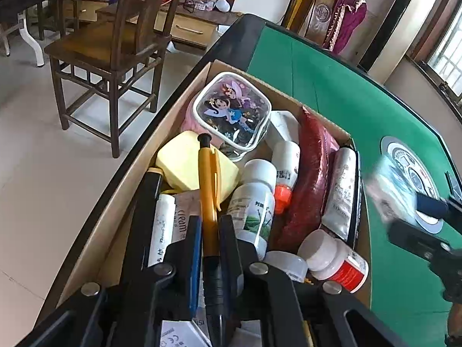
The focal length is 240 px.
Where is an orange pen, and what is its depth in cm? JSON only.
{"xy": [208, 194], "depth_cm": 13.1}
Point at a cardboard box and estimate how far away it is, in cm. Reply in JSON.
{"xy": [120, 209], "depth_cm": 14.2}
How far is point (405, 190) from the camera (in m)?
0.306
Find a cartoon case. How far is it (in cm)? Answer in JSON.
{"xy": [231, 111], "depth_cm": 21.6}
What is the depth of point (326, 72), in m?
0.493
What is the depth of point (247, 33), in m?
0.493
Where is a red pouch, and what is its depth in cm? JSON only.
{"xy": [308, 179], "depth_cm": 19.7}
